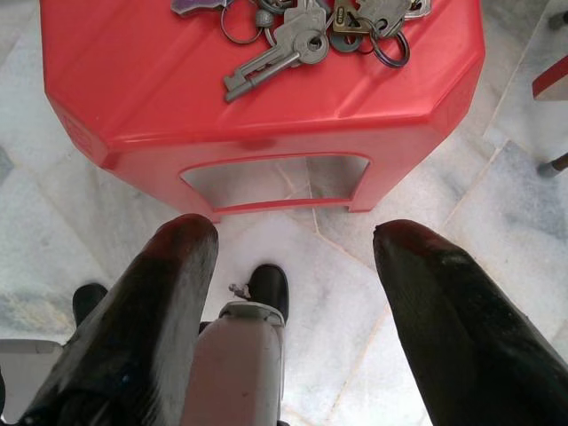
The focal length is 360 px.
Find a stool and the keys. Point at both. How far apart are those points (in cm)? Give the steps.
Stool: at (133, 80), depth ≈ 20.8 cm
Keys: at (305, 26), depth ≈ 19.2 cm
Gap across the image ≈ 10.2 cm
Depth gap = 20.8 - 19.2 = 1.6 cm
Total distance = sqrt(gap across the image^2 + depth gap^2) = sqrt(10.2^2 + 1.6^2) = 10.3 cm
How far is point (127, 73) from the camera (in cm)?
20.8
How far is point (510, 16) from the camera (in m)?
0.638
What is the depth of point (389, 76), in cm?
19.8
